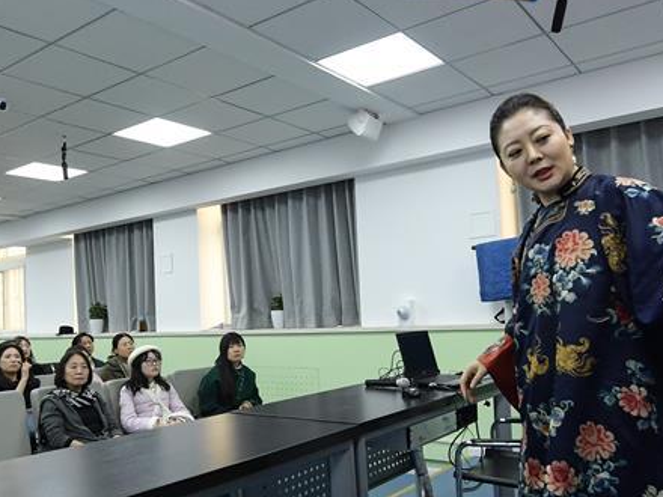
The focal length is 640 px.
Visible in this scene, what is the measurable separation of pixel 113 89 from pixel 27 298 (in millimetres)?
5568

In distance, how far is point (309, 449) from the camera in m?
1.62

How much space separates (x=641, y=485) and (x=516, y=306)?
0.42m

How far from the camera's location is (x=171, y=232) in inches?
268

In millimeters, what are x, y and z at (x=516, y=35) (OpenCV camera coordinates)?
(989, -1173, 3850)

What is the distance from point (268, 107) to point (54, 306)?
5.09 meters

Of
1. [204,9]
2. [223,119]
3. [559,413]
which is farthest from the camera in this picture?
[223,119]

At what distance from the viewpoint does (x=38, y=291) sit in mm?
8361

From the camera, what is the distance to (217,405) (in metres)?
4.00

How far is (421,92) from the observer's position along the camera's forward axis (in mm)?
4662

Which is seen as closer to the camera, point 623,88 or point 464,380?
point 464,380

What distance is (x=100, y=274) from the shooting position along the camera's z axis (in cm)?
750

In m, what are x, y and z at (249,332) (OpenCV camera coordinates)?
(-0.78, 0.78, 5.84)

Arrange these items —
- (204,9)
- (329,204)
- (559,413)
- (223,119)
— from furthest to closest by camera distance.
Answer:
1. (329,204)
2. (223,119)
3. (204,9)
4. (559,413)

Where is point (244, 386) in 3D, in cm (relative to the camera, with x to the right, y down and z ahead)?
(-60, 93, 421)

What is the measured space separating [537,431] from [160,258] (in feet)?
19.7

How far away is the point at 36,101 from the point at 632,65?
12.5 ft

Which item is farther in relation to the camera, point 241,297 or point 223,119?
point 241,297

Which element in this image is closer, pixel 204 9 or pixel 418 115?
pixel 204 9

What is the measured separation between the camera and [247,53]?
3.70m

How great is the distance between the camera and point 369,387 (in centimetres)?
281

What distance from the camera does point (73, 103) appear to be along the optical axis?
13.7 ft

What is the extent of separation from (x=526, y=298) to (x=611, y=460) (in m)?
0.34
